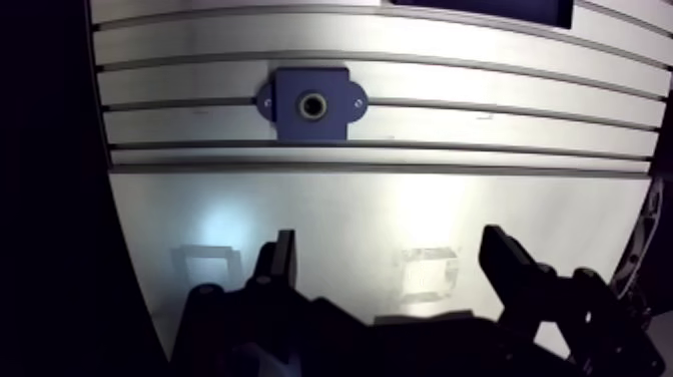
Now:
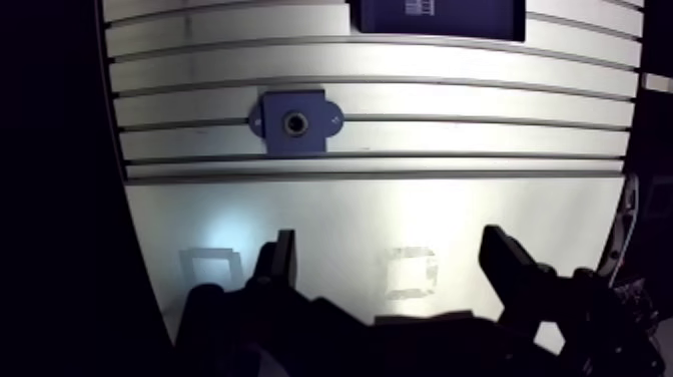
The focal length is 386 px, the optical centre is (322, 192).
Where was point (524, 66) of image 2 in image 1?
[564, 55]
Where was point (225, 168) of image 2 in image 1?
[226, 156]
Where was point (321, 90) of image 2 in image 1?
[345, 69]
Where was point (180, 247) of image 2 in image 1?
[172, 244]
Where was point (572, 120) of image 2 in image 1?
[606, 117]
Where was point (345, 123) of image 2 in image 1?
[369, 108]
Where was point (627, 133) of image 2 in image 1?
[656, 134]
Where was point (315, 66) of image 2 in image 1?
[337, 40]
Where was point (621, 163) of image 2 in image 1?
[647, 165]
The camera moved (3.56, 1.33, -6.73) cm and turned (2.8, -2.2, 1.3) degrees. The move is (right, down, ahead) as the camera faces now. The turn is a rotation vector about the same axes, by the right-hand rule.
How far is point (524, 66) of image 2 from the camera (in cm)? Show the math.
In image 1: (564, 55)
Lens distortion: too large to triangulate
Depth ≈ 44.6 cm
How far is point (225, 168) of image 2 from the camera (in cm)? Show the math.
In image 1: (226, 156)
Lens distortion: small
Corrected for the turn = (226, 156) rotated by (-2.8, 2.2, -1.3) degrees = (241, 177)
Shift in x = 241 - 225 = 16 px
Pixels from centre = 241 - 322 = -81 px
Depth = (focal length · move right - pixels from centre · move ahead) / shift = (386 · 3.56 - (-81) · (-6.73)) / 16 = (1374.16 - 545.13) / 16 = 829.03 / 16 = 51.8 cm
